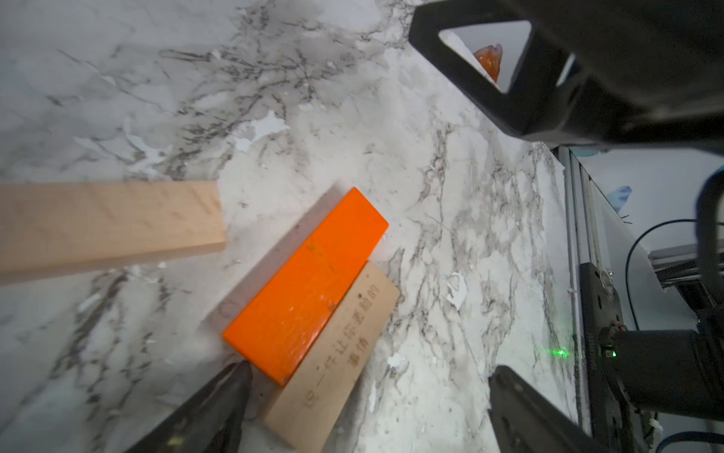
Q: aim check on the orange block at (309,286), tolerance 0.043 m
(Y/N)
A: Y
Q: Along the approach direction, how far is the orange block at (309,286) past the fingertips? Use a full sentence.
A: The forward distance from the fingertips along the gripper's pointing direction to the orange block at (309,286) is 0.027 m.
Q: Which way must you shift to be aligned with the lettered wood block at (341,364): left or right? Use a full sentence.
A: To reach the lettered wood block at (341,364), the hand has to go left.
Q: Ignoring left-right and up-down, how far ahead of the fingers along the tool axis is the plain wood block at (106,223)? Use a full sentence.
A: In the gripper's forward direction, the gap from the tips to the plain wood block at (106,223) measures 0.013 m.
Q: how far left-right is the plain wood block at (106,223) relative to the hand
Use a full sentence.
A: I need to move sideways to line up with the plain wood block at (106,223), and the move is 0.085 m left.
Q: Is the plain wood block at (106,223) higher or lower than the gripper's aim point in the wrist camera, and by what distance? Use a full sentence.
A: In the gripper frame, the vertical correction needed to align with the plain wood block at (106,223) is 0.053 m up.
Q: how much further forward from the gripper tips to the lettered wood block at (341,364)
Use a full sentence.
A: Ignoring sideways offset, the lettered wood block at (341,364) is ahead of the fingertips along the tool axis by 0.011 m.
